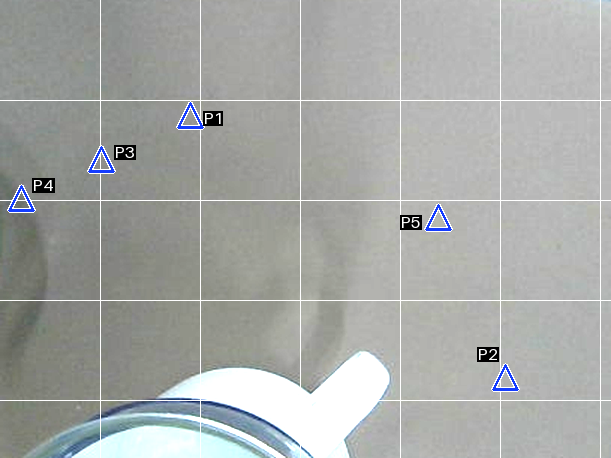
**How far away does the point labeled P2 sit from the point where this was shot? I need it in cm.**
30.5

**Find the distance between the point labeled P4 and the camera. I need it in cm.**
32.7

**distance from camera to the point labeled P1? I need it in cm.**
32.3

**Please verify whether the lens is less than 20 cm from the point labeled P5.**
no

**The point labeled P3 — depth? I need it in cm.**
32.5

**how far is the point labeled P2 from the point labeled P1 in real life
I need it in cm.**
18.5

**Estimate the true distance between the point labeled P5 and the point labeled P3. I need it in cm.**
15.4

